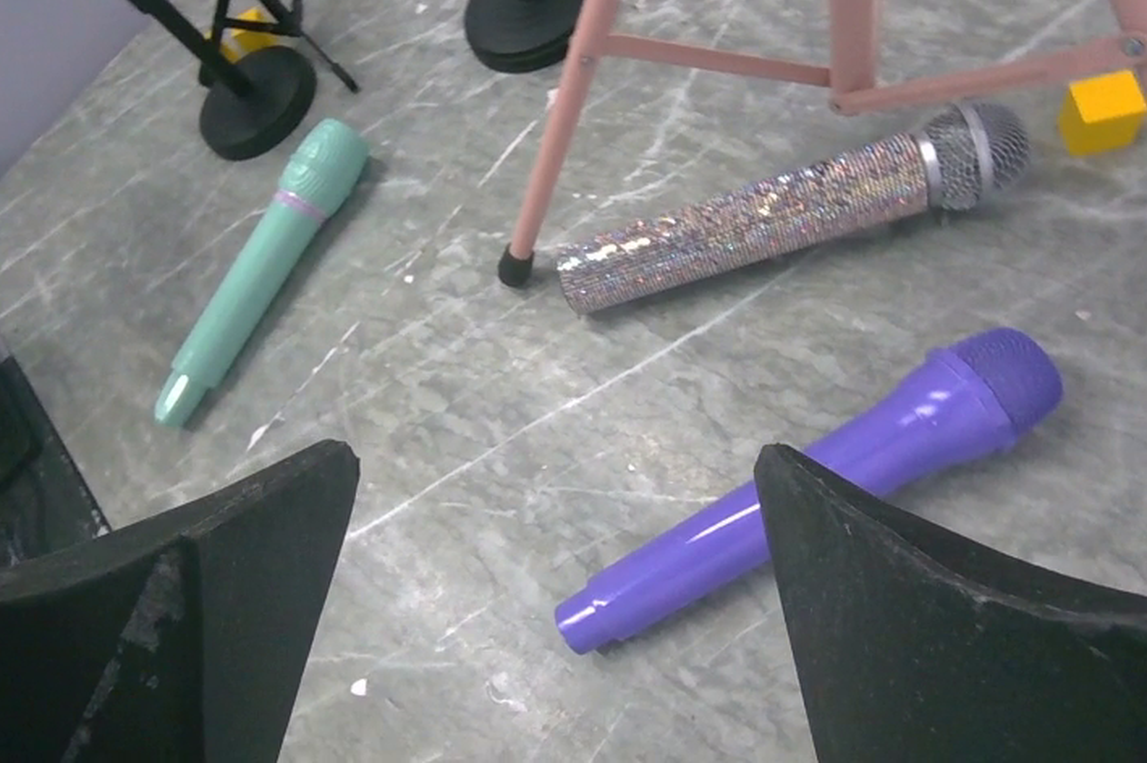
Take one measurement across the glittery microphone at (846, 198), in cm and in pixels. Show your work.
Real size ≈ 22.6 cm
Edges: (568, 300), (1024, 134)
Size in pixels = sqrt((1024 - 568)^2 + (300 - 134)^2) = 485 px
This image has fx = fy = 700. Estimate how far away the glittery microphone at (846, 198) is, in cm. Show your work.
Depth = focal length * real size / size in pixels = 700 * 22.6 / 485 = 32.6 cm
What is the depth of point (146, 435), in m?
0.487
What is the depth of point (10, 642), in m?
0.062
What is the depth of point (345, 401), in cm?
43.9
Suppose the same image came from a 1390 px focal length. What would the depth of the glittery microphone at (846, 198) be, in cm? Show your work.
Depth = focal length * real size / size in pixels = 1390 * 22.6 / 485 = 64.8 cm
